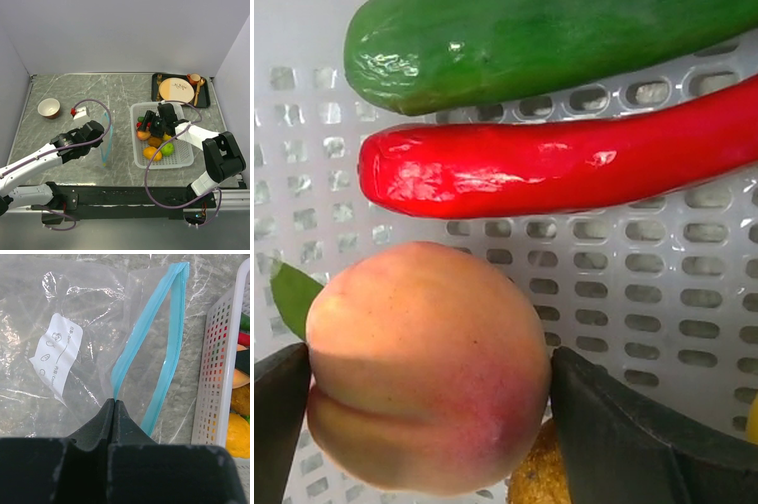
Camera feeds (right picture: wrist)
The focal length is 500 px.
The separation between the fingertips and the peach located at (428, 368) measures 29 millimetres.
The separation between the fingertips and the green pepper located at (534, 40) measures 89 millimetres.
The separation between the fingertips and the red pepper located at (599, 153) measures 74 millimetres.
